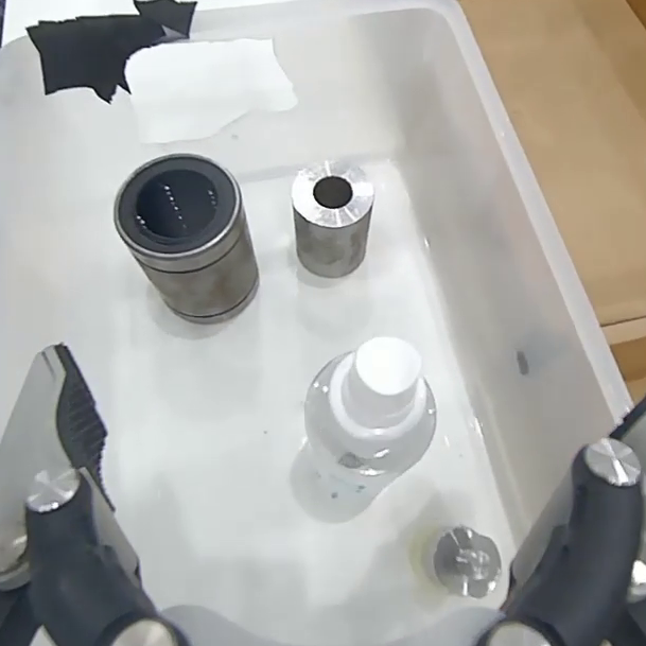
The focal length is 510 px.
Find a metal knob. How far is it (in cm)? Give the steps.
Location: (469, 561)
Endpoints: (455, 593), (478, 532)
Apparent size = sqrt((478 - 455)**2 + (593 - 532)**2) = 65 px
Actual size ~ 2.6 cm
Depth = focal length * actual size / apparent size = 510 * 2.6 / 65 = 20.4 cm
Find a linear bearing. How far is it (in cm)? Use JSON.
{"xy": [186, 241], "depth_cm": 20.0}
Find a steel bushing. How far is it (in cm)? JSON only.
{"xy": [332, 222], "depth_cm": 22.8}
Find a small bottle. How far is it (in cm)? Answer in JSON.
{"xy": [365, 429], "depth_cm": 12.8}
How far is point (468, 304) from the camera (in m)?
0.253
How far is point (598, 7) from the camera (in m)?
0.365
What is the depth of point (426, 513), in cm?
22.9
